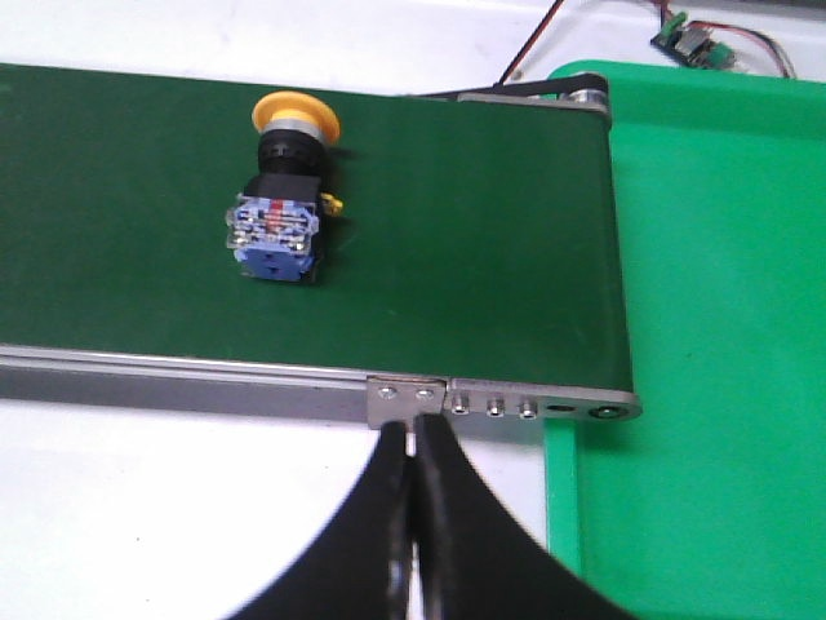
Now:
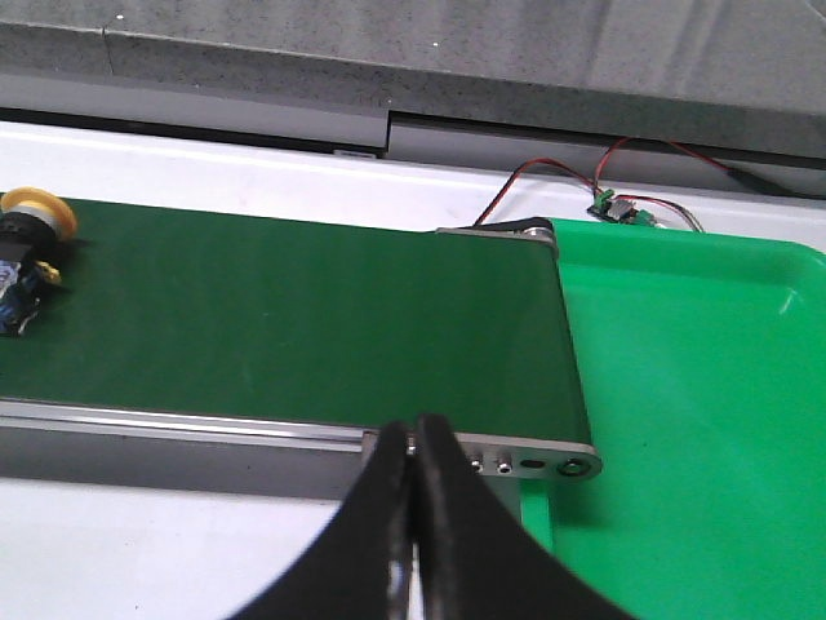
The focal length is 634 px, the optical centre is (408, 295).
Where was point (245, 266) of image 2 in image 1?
[225, 154]
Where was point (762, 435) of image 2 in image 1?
[824, 343]
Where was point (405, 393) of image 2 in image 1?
[418, 326]
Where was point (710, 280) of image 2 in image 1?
[792, 141]
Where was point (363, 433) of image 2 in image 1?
[368, 376]
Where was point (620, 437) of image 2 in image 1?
[661, 345]
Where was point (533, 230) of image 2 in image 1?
[583, 94]
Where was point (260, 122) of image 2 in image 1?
out of view
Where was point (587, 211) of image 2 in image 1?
[651, 42]
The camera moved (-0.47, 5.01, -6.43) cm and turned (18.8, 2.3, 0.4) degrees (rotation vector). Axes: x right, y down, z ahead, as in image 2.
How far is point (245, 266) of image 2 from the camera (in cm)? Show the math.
Match in image 1: (225, 154)
Lens distortion: small
Corrected for the turn = (225, 154) rotated by (-18.8, -2.3, -0.4) degrees = (200, 366)
Disparity in y = 366 - 266 = 100 px
Pixels from centre = 366 - 295 = 71 px
Depth = (focal length * move down - pixels from centre * move ahead) / disparity = (634 * 5.01 - 71 * (-6.43)) / 100 = (3176.34 - (-456.53)) / 100 = 3632.87 / 100 = 36.3 cm
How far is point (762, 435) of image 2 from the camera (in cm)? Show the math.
Match in image 1: (824, 343)
Lens distortion: small
Corrected for the turn = (824, 343) rotated by (-18.8, -2.3, -0.4) degrees = (821, 558)
Disparity in y = 558 - 435 = 123 px
Pixels from centre = 558 - 295 = 263 px
Depth = (focal length * move down - pixels from centre * move ahead) / disparity = (634 * 5.01 - 263 * (-6.43)) / 123 = (3176.34 - (-1691.09)) / 123 = 4867.43 / 123 = 39.6 cm
